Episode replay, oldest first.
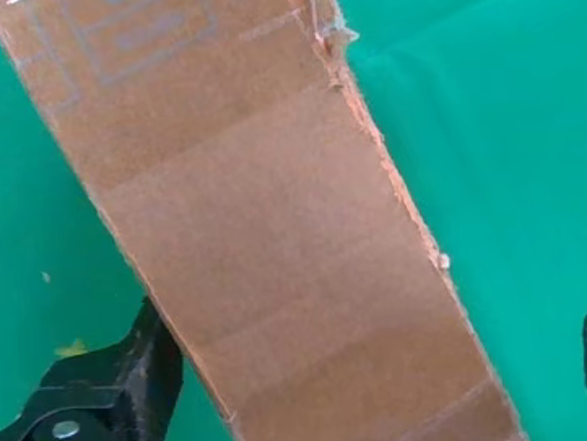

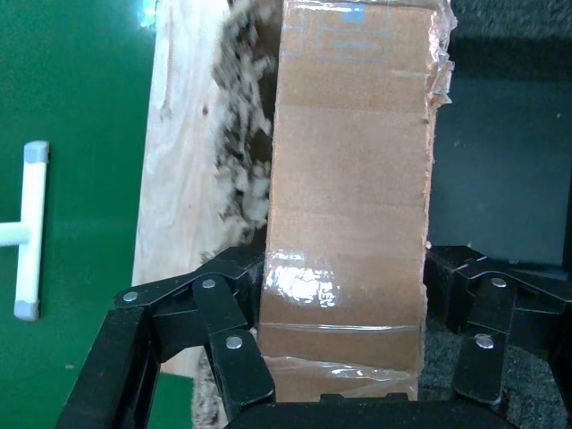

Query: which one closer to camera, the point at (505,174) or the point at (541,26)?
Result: The point at (541,26)
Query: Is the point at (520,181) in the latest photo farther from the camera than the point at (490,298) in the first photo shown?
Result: No
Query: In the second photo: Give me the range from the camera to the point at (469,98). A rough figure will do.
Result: ~34 centimeters
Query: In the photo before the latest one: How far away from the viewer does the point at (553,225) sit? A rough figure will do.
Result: ~40 centimeters
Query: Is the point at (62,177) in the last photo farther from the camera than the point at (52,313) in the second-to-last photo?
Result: Yes
